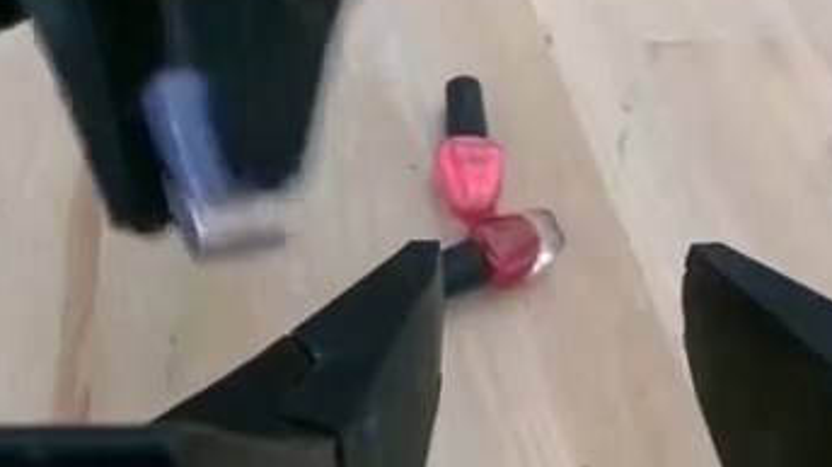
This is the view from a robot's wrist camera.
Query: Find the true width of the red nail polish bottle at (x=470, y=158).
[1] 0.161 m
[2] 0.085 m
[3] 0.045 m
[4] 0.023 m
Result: [4] 0.023 m
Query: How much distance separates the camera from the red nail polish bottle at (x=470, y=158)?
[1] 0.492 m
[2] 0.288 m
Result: [2] 0.288 m
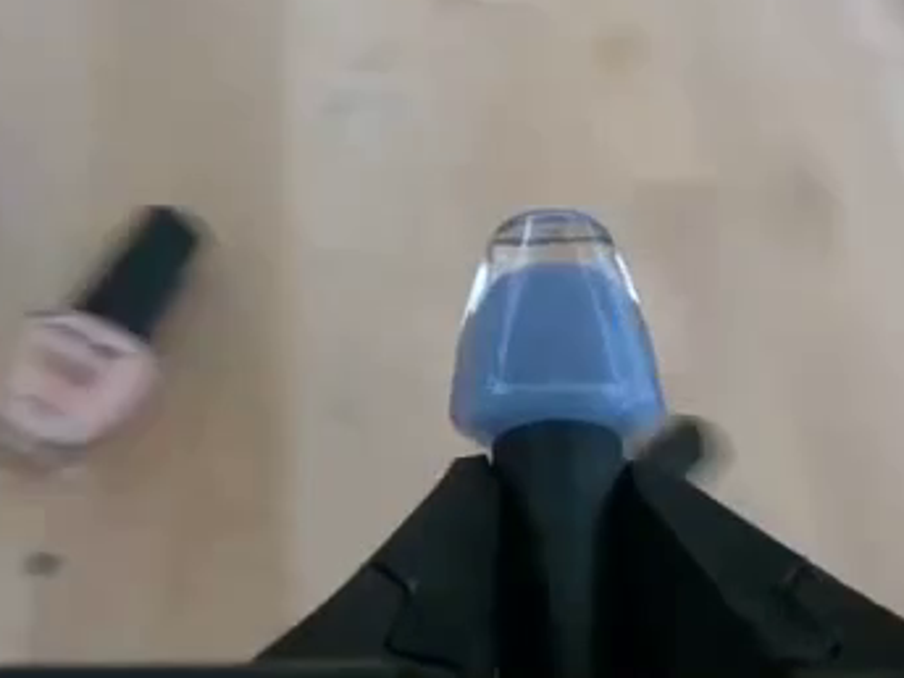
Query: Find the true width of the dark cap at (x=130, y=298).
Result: 0.014 m.
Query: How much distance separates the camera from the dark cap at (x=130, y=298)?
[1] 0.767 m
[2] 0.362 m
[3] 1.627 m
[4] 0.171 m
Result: [4] 0.171 m
